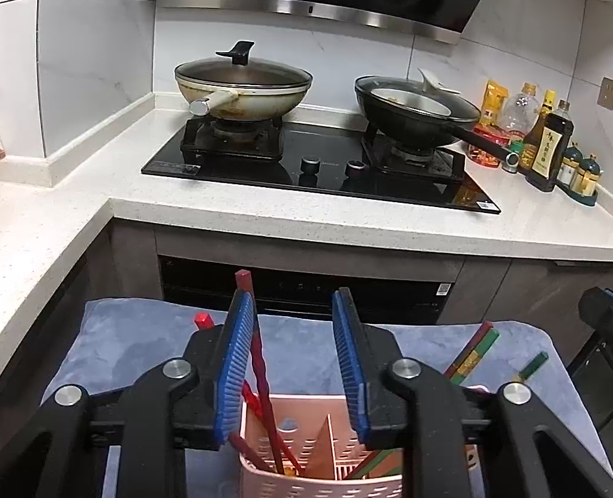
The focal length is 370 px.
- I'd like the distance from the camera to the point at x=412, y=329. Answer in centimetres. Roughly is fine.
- 50 cm.
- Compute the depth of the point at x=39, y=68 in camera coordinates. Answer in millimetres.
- 450 mm.
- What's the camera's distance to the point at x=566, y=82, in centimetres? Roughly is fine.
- 100 cm.
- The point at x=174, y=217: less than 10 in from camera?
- No.
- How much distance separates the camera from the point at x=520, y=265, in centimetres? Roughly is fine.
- 70 cm.
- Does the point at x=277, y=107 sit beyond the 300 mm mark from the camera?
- Yes.
